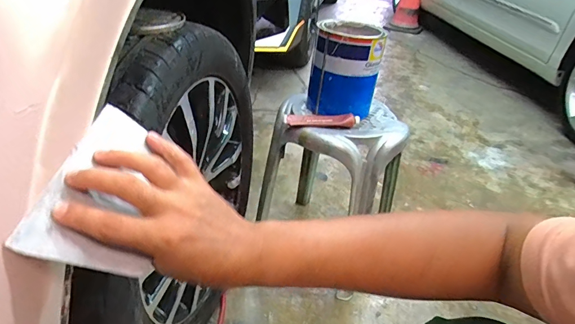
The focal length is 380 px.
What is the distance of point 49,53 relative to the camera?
283 mm

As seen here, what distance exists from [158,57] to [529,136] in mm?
2087

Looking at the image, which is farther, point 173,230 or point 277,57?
point 277,57

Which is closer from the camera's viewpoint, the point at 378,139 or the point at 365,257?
the point at 365,257

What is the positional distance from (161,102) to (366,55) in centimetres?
49.8

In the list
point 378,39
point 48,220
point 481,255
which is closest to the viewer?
point 48,220

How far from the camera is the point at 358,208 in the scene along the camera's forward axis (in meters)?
0.896

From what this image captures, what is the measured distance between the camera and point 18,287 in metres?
0.295

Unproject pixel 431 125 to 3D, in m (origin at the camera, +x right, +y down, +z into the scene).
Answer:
(0.780, -0.197, 2.079)

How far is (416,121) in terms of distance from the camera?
2.119 meters

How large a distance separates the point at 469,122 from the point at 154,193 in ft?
7.236

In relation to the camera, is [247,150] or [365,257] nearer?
[365,257]

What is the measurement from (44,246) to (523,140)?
2.224 meters

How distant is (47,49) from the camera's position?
11.07 inches

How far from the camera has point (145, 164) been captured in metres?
0.324

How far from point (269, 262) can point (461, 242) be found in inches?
6.96

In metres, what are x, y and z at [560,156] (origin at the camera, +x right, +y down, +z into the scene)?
(1.362, -0.027, 1.919)

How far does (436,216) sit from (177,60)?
0.421m

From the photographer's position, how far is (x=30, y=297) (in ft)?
1.028

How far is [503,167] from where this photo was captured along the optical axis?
5.791ft

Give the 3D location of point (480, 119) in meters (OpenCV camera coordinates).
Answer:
(1.110, -0.245, 2.208)

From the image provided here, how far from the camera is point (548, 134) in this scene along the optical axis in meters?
2.094

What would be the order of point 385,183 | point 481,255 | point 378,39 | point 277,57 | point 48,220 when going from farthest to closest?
point 277,57 → point 385,183 → point 378,39 → point 481,255 → point 48,220
